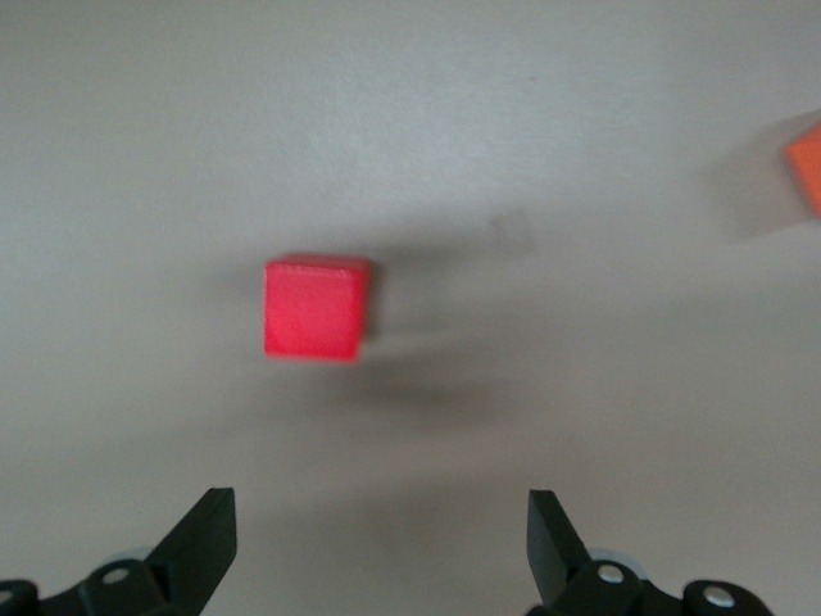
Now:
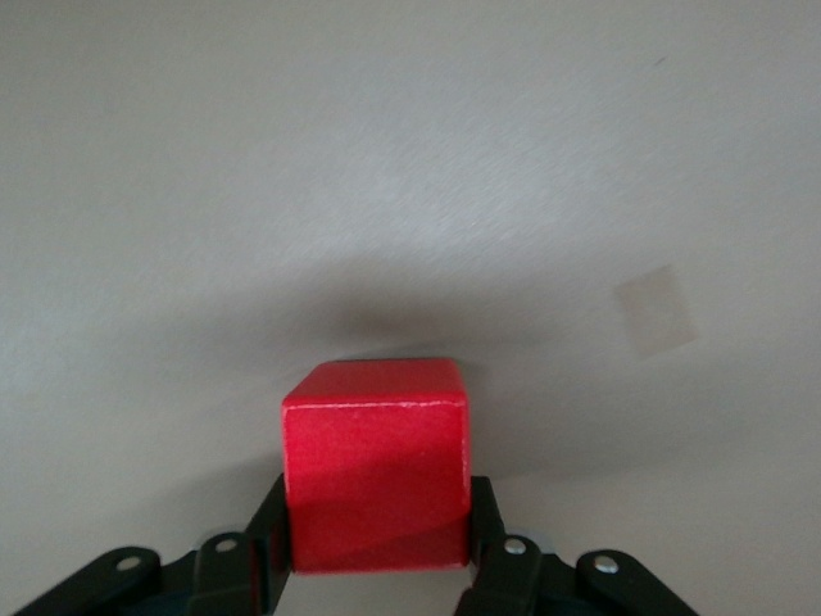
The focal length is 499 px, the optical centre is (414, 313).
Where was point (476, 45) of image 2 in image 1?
[418, 55]
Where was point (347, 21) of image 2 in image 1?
[337, 31]
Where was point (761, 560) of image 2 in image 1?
[562, 393]
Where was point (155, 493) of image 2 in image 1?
[199, 319]
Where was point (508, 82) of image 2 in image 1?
[436, 82]
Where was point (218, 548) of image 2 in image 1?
on the gripper
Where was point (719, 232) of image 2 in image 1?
[557, 191]
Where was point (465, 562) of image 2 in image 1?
on the gripper
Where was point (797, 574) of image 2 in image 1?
[581, 403]
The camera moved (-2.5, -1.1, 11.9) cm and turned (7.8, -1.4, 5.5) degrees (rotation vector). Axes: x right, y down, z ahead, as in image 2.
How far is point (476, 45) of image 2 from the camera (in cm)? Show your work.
In image 1: (418, 55)
Lens distortion: small
Corrected for the turn = (418, 55) rotated by (-7.8, 1.4, -5.5) degrees = (409, 136)
Parallax in y = 136 - 45 = 91 px
Pixels from centre = 136 - 313 = -177 px
Depth = (focal length · move down - pixels from centre · move ahead) / parallax = (499 · (-1.1) - (-177) · 11.9) / 91 = (-548.9 - (-2106.3)) / 91 = 1557.4 / 91 = 17.1 cm
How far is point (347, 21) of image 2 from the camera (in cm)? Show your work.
In image 1: (337, 31)
Lens distortion: small
Corrected for the turn = (337, 31) rotated by (-7.8, 1.4, -5.5) degrees = (332, 123)
Parallax in y = 123 - 21 = 102 px
Pixels from centre = 123 - 313 = -190 px
Depth = (focal length · move down - pixels from centre · move ahead) / parallax = (499 · (-1.1) - (-190) · 11.9) / 102 = (-548.9 - (-2261)) / 102 = 1712.1 / 102 = 16.8 cm
